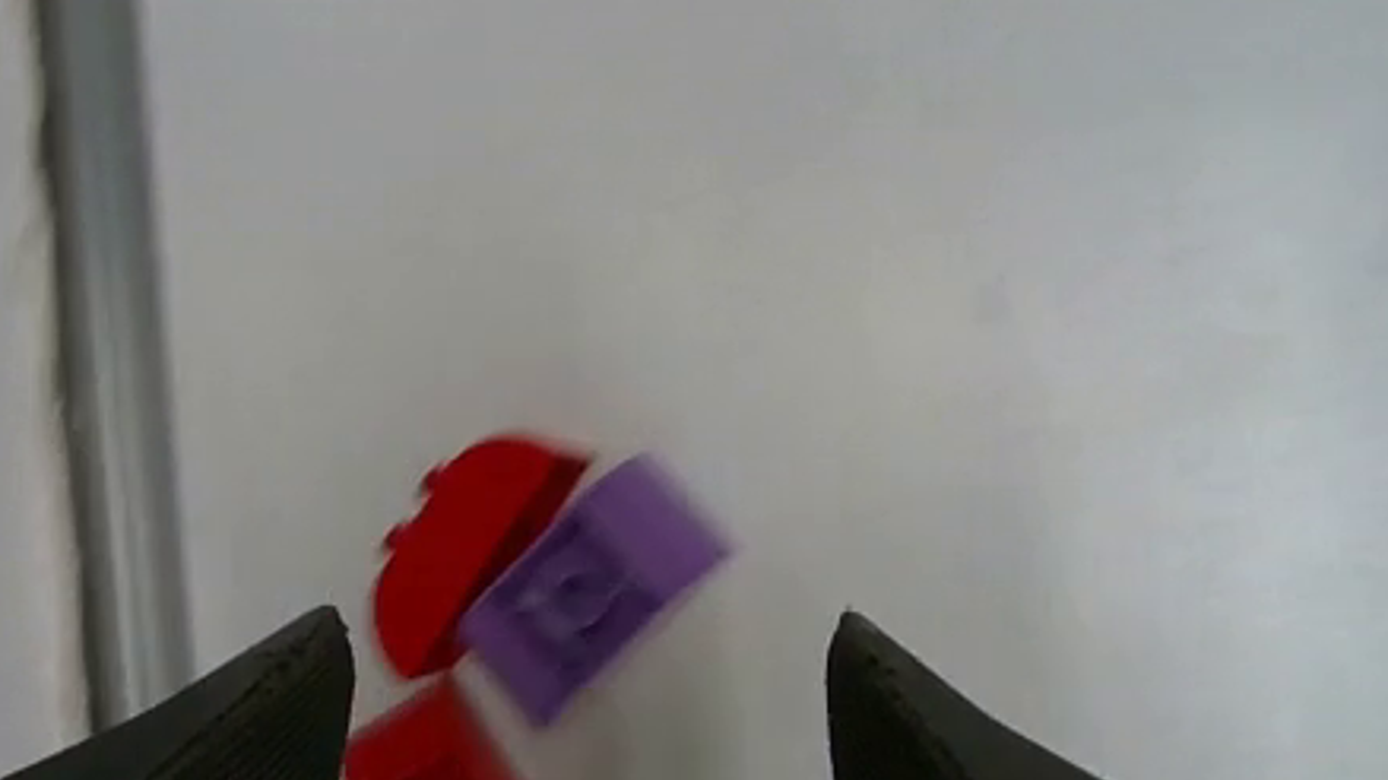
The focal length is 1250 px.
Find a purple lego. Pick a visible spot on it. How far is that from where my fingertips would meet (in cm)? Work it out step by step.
Where the fingertips would meet: pixel (585, 642), depth ≈ 14.9 cm
Purple lego: pixel (597, 578), depth ≈ 27.7 cm
Forward = object depth − fingertip depth = 27.7 − 14.9 = 12.8 cm
Right of the fingertips ≈ -0.3 cm
Down from the fingertips ≈ 0.0 cm
Distance = √(forward² + right² + down²) = √(12.8² + (-0.3)² + 0.0²) = 12.8 cm
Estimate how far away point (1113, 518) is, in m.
0.27
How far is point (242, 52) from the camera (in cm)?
32.3
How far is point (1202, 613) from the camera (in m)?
0.27
